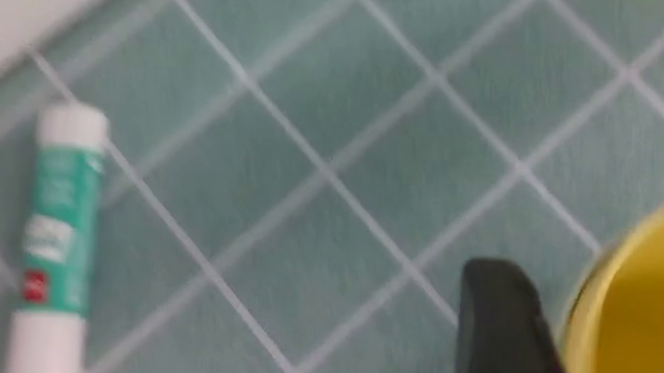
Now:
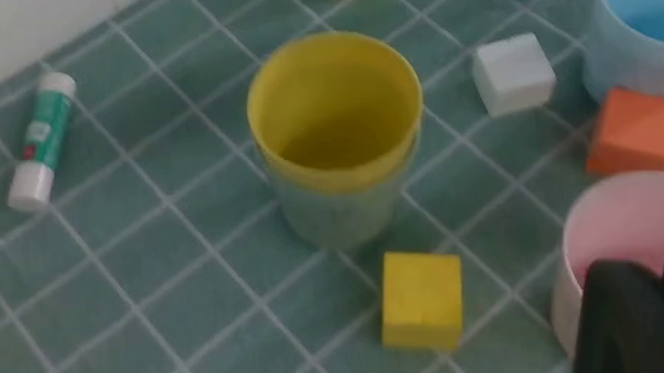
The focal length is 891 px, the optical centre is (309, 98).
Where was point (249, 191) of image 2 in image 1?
[441, 356]
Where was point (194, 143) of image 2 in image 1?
[332, 246]
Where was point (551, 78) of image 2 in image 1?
out of view
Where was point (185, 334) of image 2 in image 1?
out of view
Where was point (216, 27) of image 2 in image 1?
out of view
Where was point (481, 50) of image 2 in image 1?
out of view
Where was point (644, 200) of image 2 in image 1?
out of view
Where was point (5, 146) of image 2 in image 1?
out of view
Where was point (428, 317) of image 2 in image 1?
out of view
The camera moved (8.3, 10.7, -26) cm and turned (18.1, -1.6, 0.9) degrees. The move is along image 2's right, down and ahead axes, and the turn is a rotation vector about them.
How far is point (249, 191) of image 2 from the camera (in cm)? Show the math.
In image 1: (441, 356)
Lens distortion: small
Corrected for the turn = (441, 356) rotated by (-18.1, 1.6, -0.9) degrees = (498, 704)
Shift in y = 704 − 191 = 513 px
Pixels from centre = 704 − 98 = 606 px
Depth = (focal length × move down − pixels from centre × move ahead) ÷ shift = (891 × 10.7 − 606 × (-26)) ÷ 513 = (9533.7 − (-15756)) ÷ 513 = 25289.7 ÷ 513 = 49.3 cm
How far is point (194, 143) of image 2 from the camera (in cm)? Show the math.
In image 1: (332, 246)
Lens distortion: small
Corrected for the turn = (332, 246) rotated by (-18.1, 1.6, -0.9) degrees = (366, 562)
Shift in y = 562 − 143 = 419 px
Pixels from centre = 562 − 98 = 464 px
Depth = (focal length × move down − pixels from centre × move ahead) ÷ shift = (891 × 10.7 − 464 × (-26)) ÷ 419 = (9533.7 − (-12064)) ÷ 419 = 21597.7 ÷ 419 = 51.5 cm
